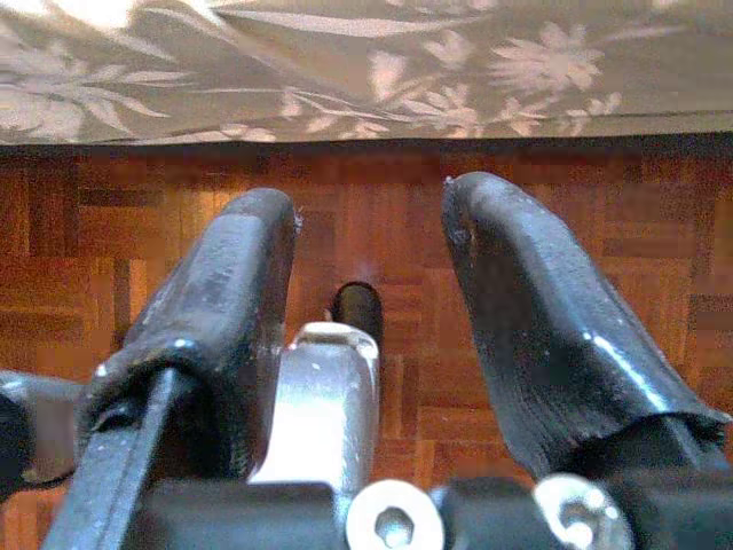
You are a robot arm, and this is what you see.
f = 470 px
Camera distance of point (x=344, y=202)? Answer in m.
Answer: 0.676 meters
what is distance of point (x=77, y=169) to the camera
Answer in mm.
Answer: 698 millimeters
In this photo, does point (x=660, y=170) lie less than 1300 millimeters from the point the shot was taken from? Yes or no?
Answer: Yes
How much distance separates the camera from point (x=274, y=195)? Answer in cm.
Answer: 8.5 centimeters
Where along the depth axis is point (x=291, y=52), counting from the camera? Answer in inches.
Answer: 12.2 inches
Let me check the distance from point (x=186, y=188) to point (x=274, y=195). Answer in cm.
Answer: 64.9 centimeters
